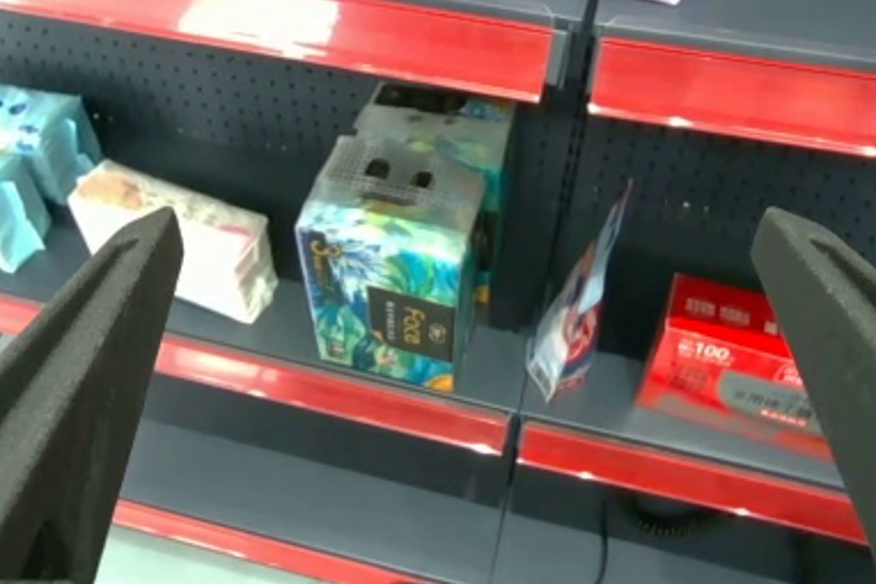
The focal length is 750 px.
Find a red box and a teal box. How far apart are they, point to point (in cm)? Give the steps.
Red box: at (721, 365), depth ≈ 60.6 cm
Teal box: at (388, 216), depth ≈ 56.7 cm
Gap across the image ≈ 29.4 cm
Depth gap = 60.6 - 56.7 = 3.9 cm
Total distance = sqrt(gap across the image^2 + depth gap^2) = sqrt(29.4^2 + 3.9^2) = 29.7 cm
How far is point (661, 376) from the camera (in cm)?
64.1
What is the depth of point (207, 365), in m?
0.712
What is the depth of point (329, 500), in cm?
103.3
